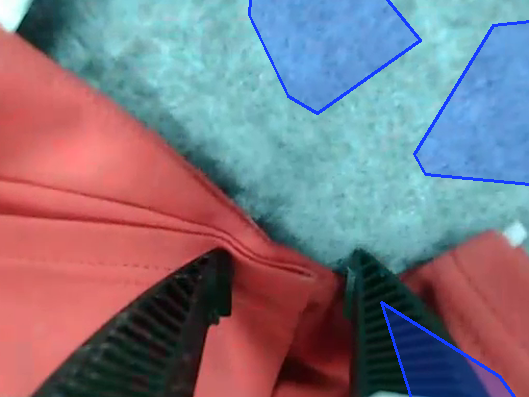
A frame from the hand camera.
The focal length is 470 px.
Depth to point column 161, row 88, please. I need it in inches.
3.9 in
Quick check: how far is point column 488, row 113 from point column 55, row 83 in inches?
3.5 in
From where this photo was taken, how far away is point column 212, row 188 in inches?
4.3 in
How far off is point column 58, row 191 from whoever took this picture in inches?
4.4 in
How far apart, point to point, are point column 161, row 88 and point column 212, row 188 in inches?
1.0 in
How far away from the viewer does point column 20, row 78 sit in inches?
3.9 in
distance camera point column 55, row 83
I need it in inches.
3.9 in
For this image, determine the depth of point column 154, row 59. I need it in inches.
3.8 in
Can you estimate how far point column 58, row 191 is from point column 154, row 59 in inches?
1.6 in
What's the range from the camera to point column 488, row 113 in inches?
3.7 in
